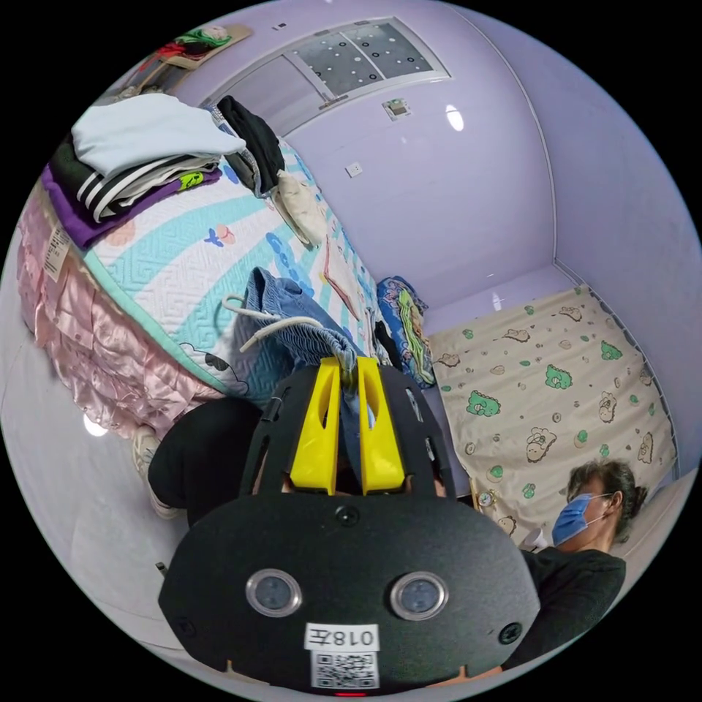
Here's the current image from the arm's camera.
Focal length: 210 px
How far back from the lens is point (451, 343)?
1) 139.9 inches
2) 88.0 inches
2
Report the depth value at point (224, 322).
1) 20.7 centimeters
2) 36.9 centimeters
2
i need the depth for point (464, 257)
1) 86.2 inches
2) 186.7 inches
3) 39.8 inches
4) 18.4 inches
1
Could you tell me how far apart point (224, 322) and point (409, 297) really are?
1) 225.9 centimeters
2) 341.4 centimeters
1
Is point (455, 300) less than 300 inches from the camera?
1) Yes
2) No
1
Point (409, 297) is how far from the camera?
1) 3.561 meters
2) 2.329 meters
2
